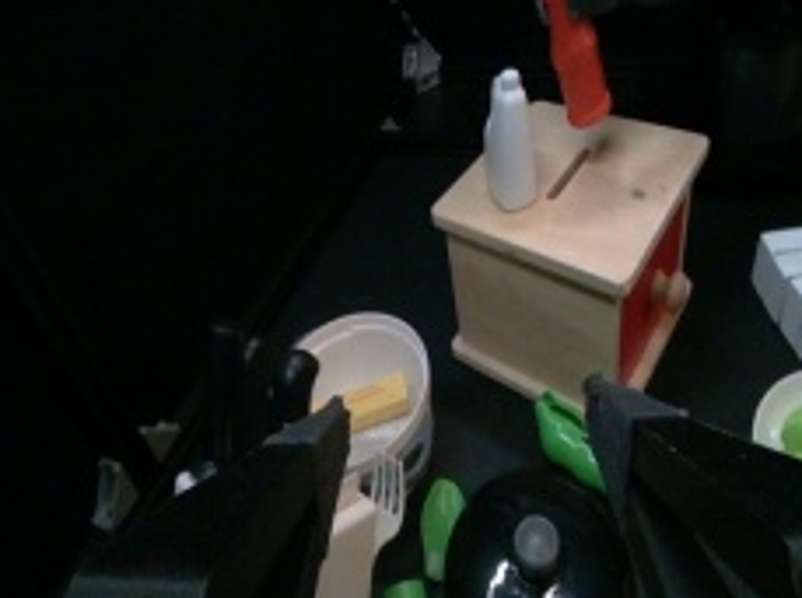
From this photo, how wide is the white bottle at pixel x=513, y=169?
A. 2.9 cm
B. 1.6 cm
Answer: A
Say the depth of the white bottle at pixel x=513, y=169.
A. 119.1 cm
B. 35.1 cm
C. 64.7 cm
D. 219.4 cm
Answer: B
